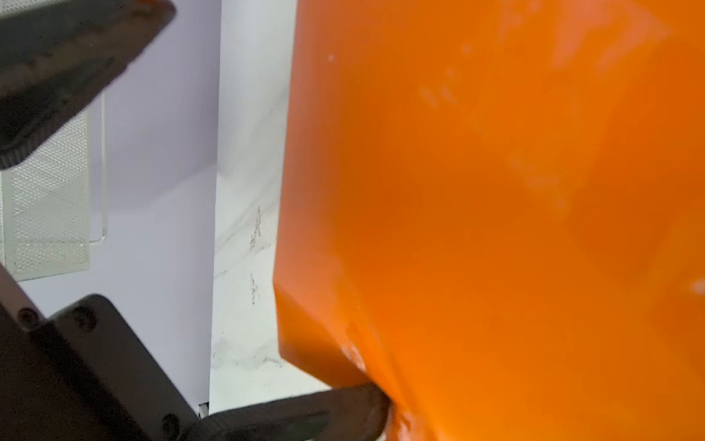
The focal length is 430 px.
Point 459,162 closer than 11 cm to the lens? Yes or no?
=> Yes.
I want to know how far point 62,114 is from the camera. Answer in a sentence.
=> Its depth is about 10 cm.
Can you tell how far point 63,373 is from the camera? Tell me briefly.
=> 13 cm.
